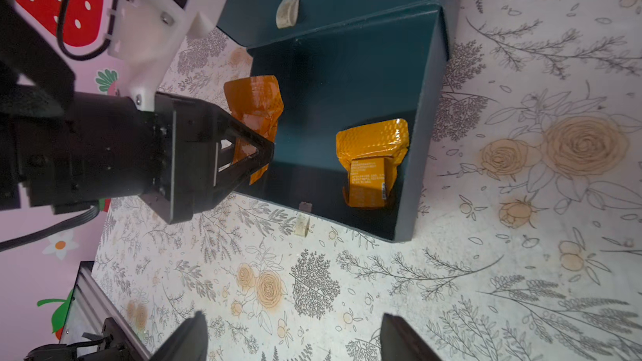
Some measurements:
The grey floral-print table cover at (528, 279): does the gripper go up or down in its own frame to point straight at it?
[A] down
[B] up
A
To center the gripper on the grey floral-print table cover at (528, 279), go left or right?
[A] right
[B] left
A
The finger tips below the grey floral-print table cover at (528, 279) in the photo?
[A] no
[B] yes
B
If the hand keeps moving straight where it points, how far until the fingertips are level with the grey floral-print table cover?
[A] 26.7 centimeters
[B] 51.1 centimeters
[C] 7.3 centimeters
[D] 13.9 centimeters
C
